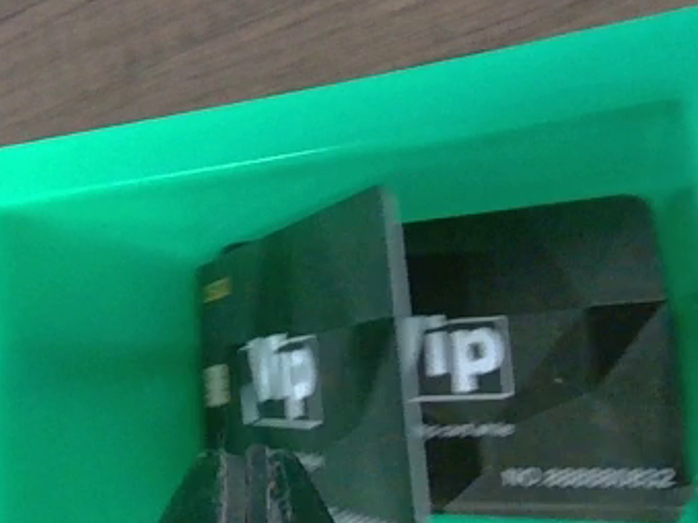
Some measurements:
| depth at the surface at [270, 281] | 150 mm |
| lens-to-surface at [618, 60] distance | 100 mm |
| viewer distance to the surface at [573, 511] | 155 mm |
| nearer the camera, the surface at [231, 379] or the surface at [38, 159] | The surface at [38, 159] |
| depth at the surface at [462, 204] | 149 mm |
